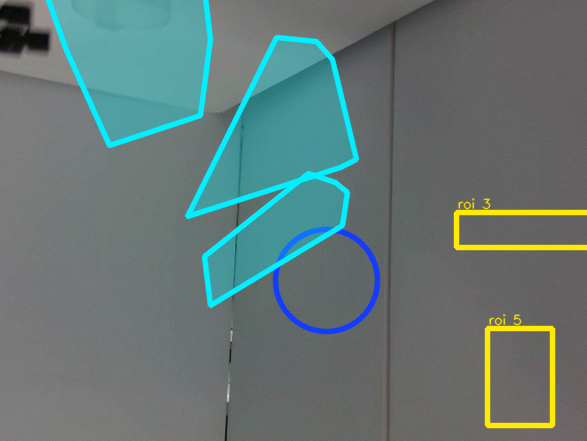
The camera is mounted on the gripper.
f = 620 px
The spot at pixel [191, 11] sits 63.1 cm from the camera.
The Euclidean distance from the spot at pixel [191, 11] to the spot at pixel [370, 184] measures 25.4 cm.
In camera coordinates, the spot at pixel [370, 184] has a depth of 66.0 cm.
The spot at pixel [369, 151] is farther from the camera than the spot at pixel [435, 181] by 9.6 cm.
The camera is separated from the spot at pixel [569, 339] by 43.8 cm.
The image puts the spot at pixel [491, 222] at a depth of 50.9 cm.
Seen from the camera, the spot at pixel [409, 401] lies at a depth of 57.9 cm.
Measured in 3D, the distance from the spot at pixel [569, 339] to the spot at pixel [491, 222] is 11.3 cm.
